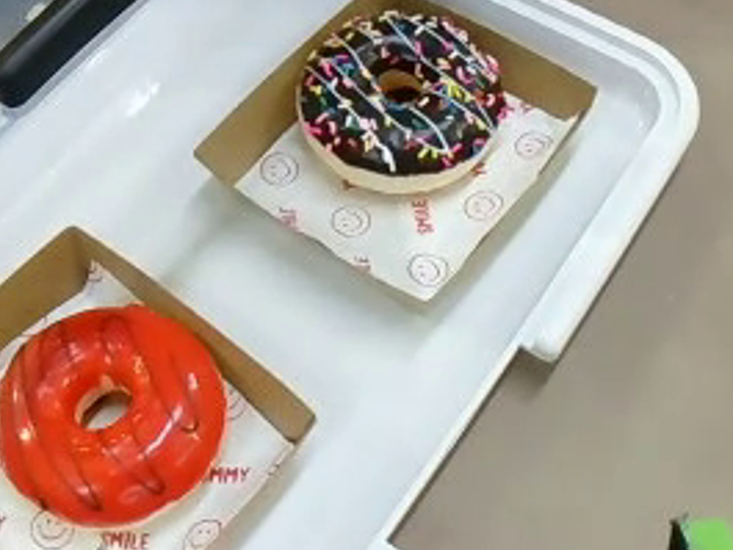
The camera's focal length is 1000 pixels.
1. If the picture were mirrored vertically, on which side of the red-glazed donut seen at [114, 473] would the sprinkled donut seen at [399, 95] show up, left or right?
right
2. Which object has less sideways clearance from the picture's left border, the red-glazed donut seen at [114, 473] or the sprinkled donut seen at [399, 95]?
the red-glazed donut
3. If the screen darkens row by row starting at the top, which of the sprinkled donut seen at [399, 95] or the red-glazed donut seen at [114, 473] goes dark first?
the sprinkled donut
